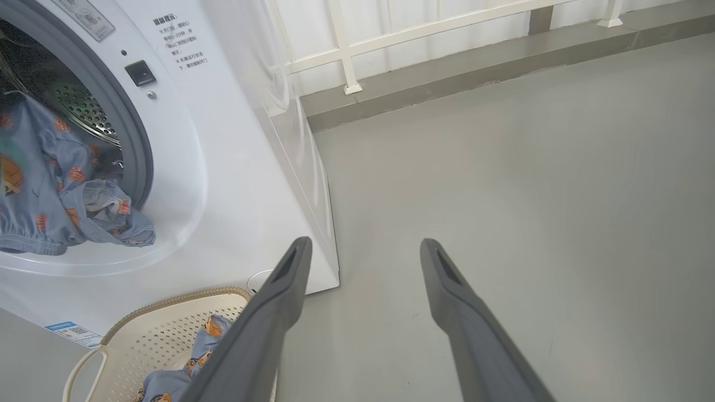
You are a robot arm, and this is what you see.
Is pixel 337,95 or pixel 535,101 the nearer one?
Pixel 535,101.
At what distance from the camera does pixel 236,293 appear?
44.6 centimeters.
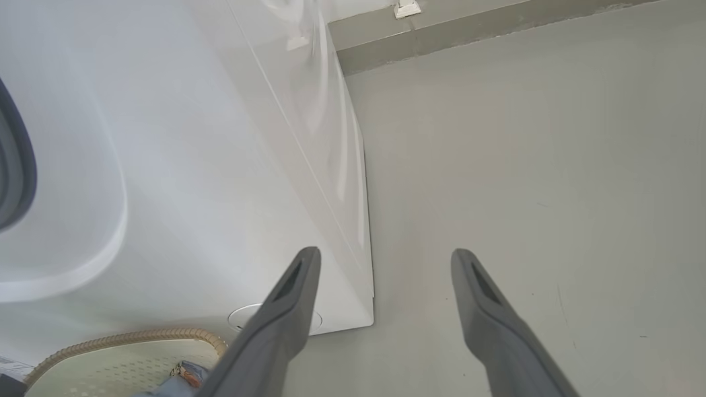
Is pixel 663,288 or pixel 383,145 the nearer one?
Pixel 663,288.
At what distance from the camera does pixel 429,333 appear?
39.8 centimeters.
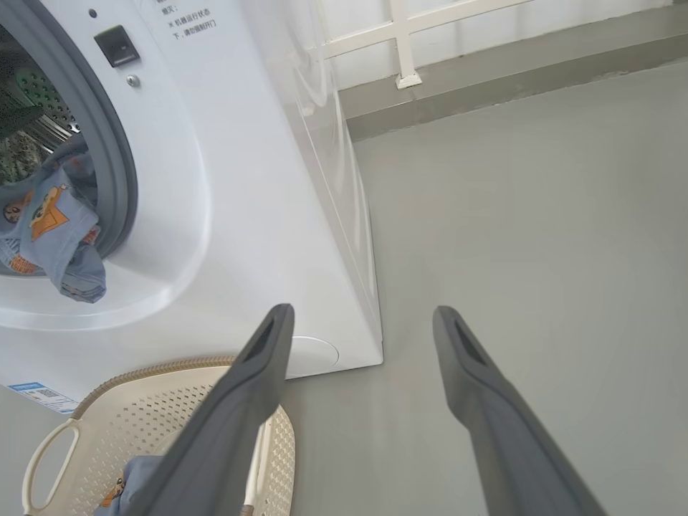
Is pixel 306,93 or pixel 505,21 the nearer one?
Pixel 306,93.
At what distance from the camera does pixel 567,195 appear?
63.0 centimeters.
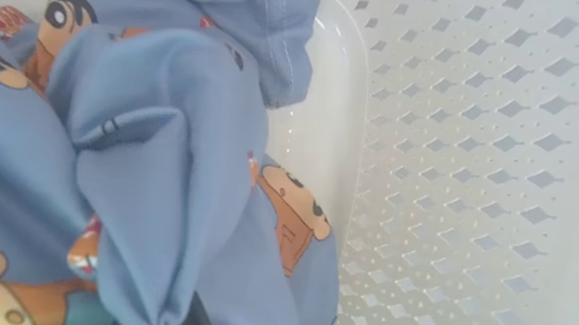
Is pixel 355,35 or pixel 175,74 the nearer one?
Pixel 175,74.
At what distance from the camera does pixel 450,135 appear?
20.0 centimeters.
